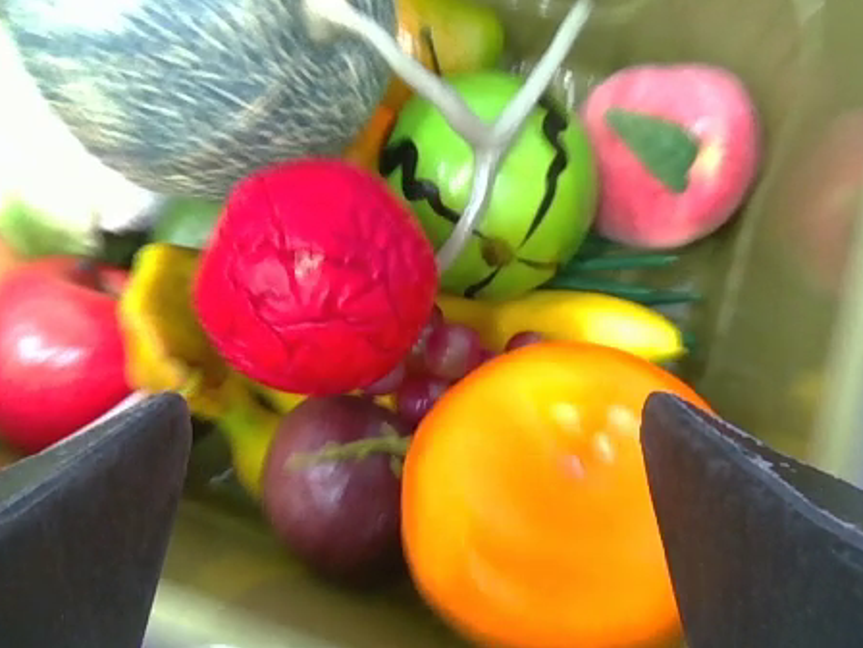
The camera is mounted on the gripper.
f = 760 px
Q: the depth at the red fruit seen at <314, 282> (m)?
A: 0.194 m
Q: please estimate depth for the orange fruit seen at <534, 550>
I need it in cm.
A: 17.1 cm
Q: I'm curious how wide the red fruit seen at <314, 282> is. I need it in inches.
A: 2.4 in
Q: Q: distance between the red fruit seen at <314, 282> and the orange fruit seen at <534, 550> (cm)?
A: 8.4 cm
